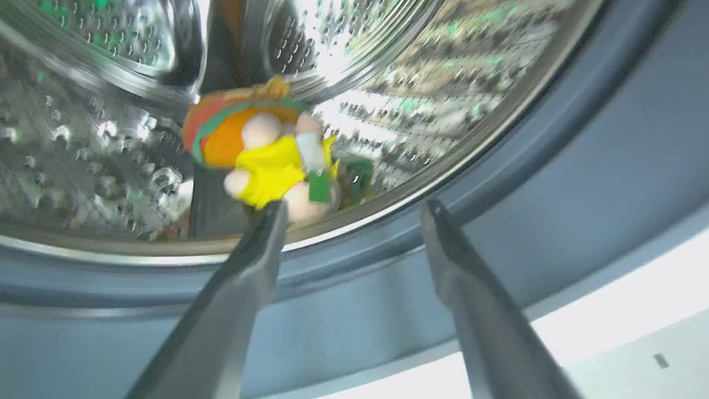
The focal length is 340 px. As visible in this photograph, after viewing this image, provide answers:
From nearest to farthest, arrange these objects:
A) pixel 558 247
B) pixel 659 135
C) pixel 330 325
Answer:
pixel 659 135 → pixel 558 247 → pixel 330 325

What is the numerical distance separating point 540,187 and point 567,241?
0.093ft

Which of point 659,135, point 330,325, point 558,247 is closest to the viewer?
point 659,135

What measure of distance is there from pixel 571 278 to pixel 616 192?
0.041m

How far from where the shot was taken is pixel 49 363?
139mm

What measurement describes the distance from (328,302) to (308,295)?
1.4cm

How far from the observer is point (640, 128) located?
0.123 meters

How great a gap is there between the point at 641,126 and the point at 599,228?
4.4cm

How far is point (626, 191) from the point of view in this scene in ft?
0.428

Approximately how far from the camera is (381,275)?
0.205 m

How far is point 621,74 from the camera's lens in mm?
129

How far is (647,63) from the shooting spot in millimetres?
119

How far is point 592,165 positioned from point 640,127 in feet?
0.078

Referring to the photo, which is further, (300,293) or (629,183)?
(300,293)

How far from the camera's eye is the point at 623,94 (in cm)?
12.8

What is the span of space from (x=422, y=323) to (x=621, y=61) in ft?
0.492

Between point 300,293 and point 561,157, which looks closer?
point 561,157

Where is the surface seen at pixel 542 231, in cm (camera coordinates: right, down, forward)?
(8.9, 1.5, 15.8)

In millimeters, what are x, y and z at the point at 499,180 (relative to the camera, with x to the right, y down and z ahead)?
(78, -10, 181)

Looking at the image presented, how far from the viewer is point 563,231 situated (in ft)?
0.496

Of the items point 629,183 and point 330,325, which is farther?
point 330,325

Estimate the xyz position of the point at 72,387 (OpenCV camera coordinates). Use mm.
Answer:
(-120, 80, 140)

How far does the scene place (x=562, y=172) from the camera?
0.154m
